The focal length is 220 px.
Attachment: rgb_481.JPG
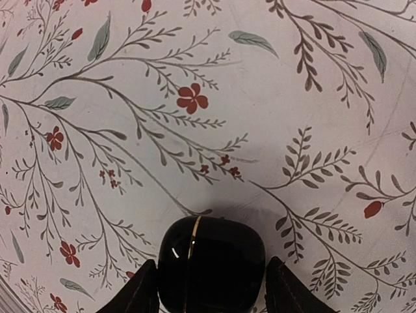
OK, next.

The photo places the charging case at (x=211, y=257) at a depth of 0.080 meters.
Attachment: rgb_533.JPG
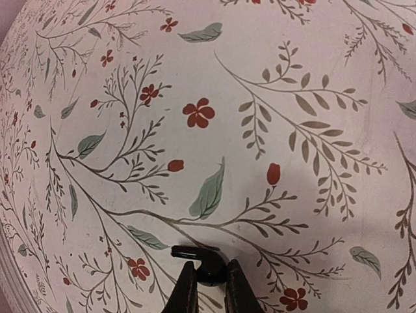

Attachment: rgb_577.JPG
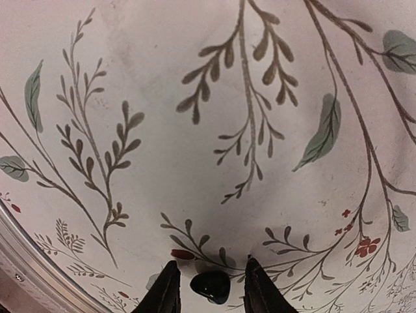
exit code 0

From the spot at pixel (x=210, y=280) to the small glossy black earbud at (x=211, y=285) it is 0.003 meters.
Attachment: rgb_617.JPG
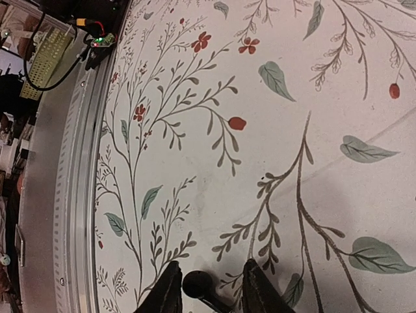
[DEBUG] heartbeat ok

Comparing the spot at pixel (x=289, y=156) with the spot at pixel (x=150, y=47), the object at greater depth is the spot at pixel (x=150, y=47).
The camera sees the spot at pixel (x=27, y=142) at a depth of 0.581 meters.
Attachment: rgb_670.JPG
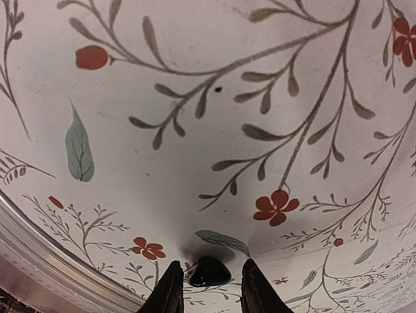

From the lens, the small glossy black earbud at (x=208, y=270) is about 0.097 meters away.
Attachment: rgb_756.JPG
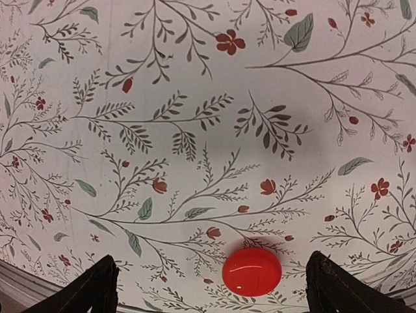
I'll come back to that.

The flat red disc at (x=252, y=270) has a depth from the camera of 0.151 meters.
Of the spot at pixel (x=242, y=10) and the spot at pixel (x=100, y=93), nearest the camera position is the spot at pixel (x=242, y=10).
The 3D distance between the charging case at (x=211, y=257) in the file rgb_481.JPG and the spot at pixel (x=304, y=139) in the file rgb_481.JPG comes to 0.062 meters.
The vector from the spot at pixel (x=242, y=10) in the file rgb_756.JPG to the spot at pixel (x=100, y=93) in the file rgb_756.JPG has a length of 0.123 meters.
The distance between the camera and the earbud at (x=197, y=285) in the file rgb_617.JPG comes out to 0.099 meters.
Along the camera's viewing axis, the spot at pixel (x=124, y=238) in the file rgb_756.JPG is 0.185 meters out.
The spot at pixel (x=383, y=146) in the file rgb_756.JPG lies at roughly 0.135 meters from the camera.
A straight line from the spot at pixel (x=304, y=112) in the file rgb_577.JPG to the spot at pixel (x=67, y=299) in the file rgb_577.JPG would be 0.229 meters long.
